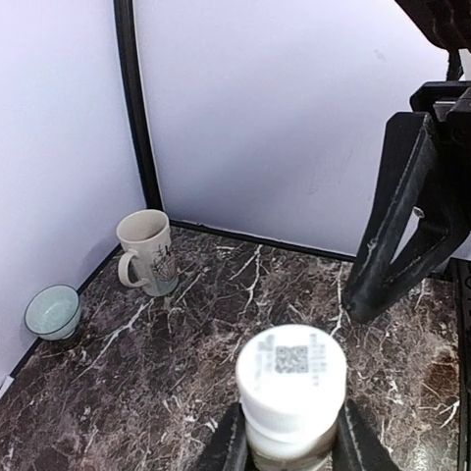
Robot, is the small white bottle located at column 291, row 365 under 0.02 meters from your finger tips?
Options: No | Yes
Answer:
No
